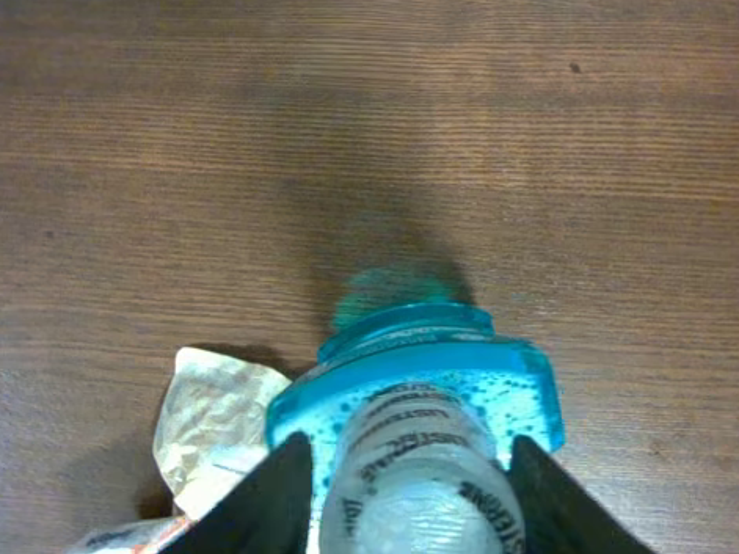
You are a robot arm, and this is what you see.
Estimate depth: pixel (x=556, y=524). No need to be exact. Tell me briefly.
63 mm or so.
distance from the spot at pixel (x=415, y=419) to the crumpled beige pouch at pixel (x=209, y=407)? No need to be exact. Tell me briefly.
Best guess: 172 mm.
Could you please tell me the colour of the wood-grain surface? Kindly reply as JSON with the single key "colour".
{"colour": "brown"}
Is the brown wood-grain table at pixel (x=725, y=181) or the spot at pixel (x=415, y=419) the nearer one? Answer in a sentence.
That's the spot at pixel (x=415, y=419).
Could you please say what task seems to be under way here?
Apparently grasping a clear, rounded object.
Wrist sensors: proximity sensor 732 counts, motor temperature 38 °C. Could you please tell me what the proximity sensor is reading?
732 counts.
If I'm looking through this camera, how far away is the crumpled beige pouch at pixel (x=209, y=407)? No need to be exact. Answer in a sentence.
I'd estimate 236 mm.
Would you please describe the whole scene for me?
The view looks down on a brown wood-grain surface. Near the bottom centre is a translucent blue object with a clear, rounded, shiny item in front of it, flanked by dark gripper fingers. To the left lies a crumpled off-white piece, with part of another white and orange item at the bottom edge.
